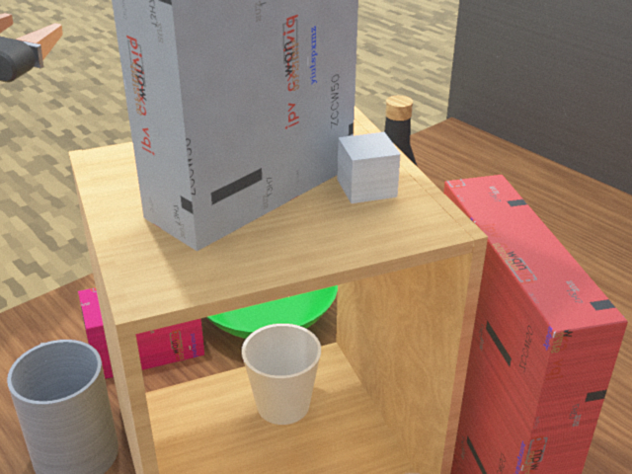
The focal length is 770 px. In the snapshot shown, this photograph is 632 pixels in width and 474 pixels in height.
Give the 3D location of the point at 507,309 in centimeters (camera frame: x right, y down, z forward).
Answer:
(13.7, 5.2, 55.6)

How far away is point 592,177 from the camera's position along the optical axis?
1195 millimetres

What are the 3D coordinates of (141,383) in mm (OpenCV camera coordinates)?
(-110, 93, 488)

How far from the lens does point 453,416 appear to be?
63.2 cm

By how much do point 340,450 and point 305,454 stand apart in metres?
0.03

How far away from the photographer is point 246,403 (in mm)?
794

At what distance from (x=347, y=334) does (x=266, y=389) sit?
0.13 meters

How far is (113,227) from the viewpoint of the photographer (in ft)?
1.78

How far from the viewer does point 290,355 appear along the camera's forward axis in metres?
0.79

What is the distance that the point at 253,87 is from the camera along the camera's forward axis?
49.5 cm

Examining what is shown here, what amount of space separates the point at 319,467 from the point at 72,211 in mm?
1944

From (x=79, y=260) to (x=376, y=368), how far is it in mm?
1679

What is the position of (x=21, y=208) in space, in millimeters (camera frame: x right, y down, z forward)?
(-955, -91, 2494)

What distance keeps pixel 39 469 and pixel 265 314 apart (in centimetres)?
30.9

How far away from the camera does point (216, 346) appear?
879 mm

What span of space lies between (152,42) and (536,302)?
0.29 m

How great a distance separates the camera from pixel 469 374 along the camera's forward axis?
64.5cm

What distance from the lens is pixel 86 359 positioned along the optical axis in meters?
0.73
